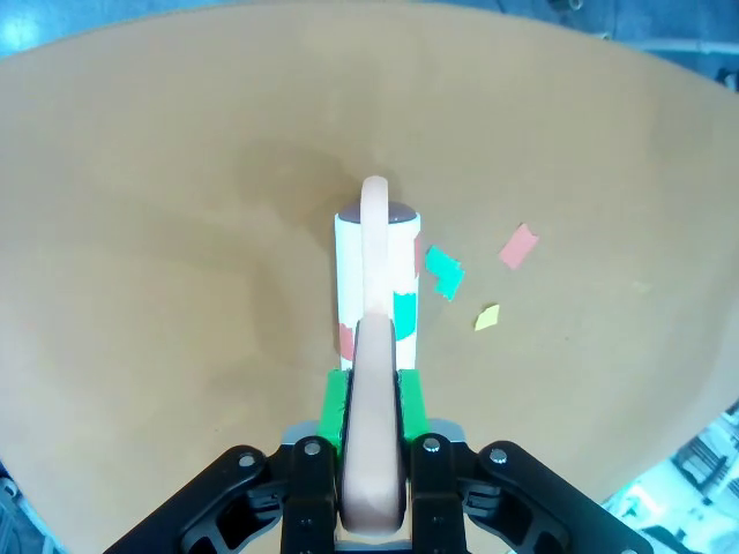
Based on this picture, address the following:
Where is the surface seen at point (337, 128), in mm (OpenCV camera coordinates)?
(-17, -84, 216)

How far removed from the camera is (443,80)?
0.731ft

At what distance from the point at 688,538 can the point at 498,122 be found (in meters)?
0.906

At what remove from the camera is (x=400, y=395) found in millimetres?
131

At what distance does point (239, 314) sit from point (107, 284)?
8.0 cm

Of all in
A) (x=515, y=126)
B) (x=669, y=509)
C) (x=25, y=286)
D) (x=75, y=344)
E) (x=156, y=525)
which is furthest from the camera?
(x=669, y=509)

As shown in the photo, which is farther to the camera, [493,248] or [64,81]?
[493,248]

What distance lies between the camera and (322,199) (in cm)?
22.8

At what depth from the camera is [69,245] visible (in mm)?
190

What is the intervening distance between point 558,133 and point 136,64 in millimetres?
265

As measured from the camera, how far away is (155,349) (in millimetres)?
227

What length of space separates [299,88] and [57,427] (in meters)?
0.271

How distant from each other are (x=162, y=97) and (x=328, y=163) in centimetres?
9.7

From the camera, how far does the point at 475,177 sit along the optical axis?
251 millimetres

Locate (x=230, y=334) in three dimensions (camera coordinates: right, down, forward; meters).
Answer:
(-0.082, 0.030, 0.240)

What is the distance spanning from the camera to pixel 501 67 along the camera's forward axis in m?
0.229

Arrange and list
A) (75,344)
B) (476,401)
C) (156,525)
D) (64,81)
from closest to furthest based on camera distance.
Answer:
(156,525) → (64,81) → (75,344) → (476,401)

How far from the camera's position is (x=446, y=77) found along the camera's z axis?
0.731ft

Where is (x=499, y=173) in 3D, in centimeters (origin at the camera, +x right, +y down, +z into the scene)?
(8.4, -7.1, 25.5)

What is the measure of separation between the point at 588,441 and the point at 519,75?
1.300ft

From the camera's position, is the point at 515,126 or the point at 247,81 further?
the point at 515,126

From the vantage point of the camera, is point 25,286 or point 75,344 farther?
point 75,344

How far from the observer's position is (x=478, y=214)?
0.261 m
